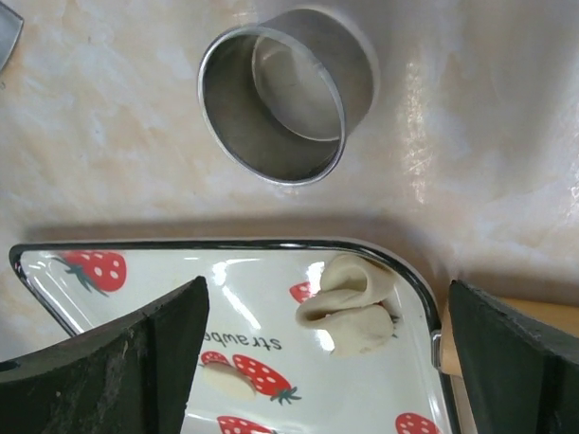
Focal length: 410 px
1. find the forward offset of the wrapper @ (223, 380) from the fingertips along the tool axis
0.051 metres
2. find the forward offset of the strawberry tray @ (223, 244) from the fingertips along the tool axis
0.064 metres
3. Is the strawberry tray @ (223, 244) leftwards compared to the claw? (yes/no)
Yes
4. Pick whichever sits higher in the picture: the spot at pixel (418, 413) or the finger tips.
The finger tips
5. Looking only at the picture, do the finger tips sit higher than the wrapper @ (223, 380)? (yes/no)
Yes
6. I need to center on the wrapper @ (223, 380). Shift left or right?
Left
